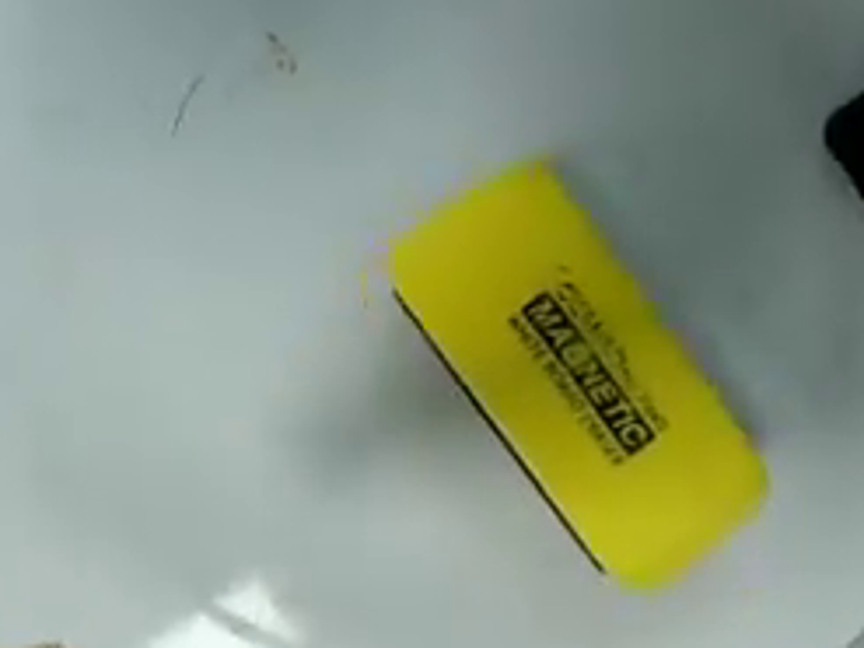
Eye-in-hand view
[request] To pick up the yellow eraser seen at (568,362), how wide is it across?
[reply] 1.9 inches
